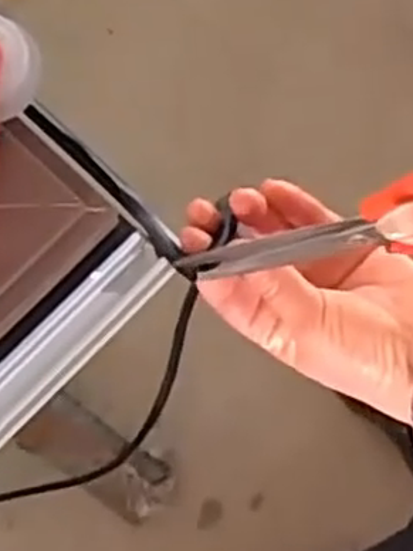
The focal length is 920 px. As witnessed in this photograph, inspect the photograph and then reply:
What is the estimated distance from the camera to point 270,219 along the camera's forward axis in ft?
1.430

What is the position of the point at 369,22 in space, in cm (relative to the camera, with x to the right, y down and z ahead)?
(26.7, -41.4, 153.4)

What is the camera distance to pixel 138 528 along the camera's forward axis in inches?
48.21

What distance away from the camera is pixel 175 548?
1.228 metres

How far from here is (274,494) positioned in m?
1.264

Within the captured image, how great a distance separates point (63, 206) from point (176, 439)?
91.0cm

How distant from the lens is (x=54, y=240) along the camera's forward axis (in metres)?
0.359

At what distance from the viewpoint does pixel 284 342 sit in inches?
17.08

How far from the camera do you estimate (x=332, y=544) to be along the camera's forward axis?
127.7cm

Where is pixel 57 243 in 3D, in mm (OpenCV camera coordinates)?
(-59, -12, 360)

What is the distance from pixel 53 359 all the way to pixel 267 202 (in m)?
0.123

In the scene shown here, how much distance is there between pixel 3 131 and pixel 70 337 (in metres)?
0.103

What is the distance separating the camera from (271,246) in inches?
15.59

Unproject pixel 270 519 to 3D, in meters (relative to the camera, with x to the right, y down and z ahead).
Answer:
(0.088, 0.338, 1.261)

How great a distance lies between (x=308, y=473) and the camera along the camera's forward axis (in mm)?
1272
